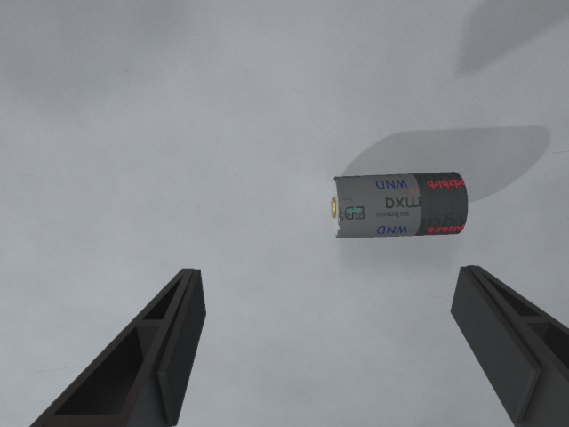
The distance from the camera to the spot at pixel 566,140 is 16.6 cm.
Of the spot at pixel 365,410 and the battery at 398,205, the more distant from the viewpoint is the spot at pixel 365,410.
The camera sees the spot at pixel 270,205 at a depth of 18.0 cm.
